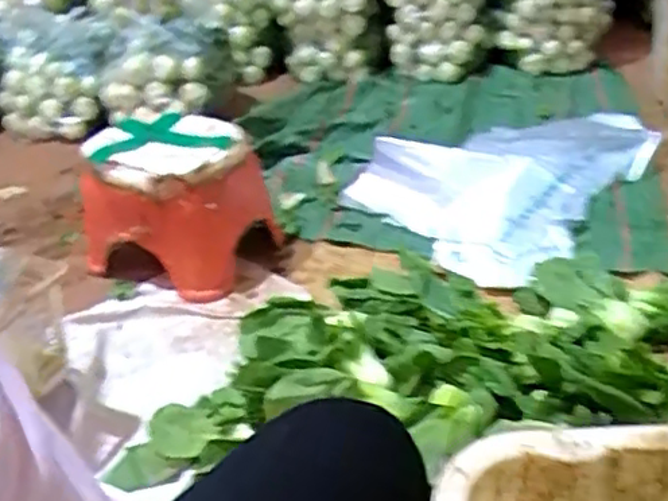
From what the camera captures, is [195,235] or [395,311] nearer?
[395,311]

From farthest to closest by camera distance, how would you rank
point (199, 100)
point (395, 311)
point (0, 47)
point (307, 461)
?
point (0, 47), point (199, 100), point (395, 311), point (307, 461)

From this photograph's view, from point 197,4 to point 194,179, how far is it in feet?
3.517

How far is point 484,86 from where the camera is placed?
6.952ft

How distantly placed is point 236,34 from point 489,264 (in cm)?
114.9

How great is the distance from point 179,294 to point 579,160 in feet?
2.844

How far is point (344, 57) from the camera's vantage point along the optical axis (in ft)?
6.950

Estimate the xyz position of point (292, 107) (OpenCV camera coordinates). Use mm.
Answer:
(-109, -380, 2097)

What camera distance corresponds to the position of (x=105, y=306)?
139.3 cm

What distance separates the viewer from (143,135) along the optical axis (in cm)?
143.3

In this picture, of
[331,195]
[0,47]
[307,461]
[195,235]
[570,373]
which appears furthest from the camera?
[0,47]

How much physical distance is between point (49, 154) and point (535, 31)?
1.299m

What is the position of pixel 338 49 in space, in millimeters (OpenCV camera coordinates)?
(13, -538, 2113)

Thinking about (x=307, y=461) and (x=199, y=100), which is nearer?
(x=307, y=461)

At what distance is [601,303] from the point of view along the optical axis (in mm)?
1206

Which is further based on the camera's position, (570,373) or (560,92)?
(560,92)

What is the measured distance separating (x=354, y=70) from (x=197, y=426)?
131.2 centimetres

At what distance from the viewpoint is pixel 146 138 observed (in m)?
1.431

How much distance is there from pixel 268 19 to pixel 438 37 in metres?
0.458

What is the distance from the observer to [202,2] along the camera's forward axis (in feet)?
7.171

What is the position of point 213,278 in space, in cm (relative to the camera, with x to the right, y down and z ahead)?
(-20.3, 4.7, 133.9)

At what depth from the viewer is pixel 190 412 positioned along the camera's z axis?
42.05 inches

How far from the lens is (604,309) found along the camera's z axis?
1.199 m
